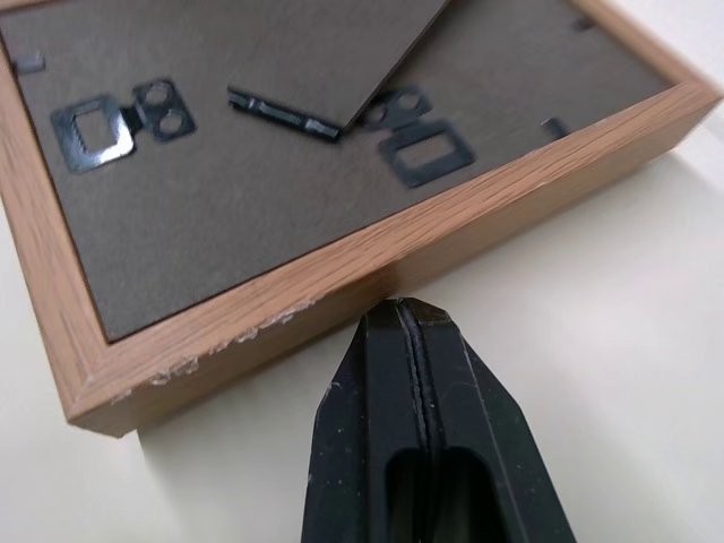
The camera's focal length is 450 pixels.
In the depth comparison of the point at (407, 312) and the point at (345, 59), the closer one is the point at (407, 312).
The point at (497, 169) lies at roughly 0.101 metres from the camera.
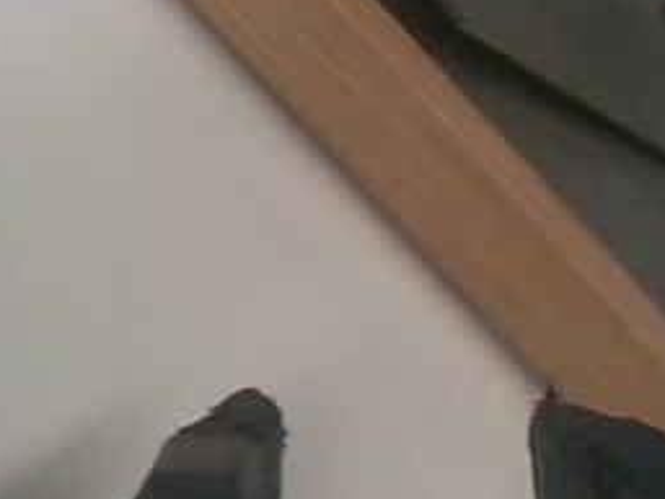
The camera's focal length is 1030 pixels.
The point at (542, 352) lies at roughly 0.184 metres from the camera.
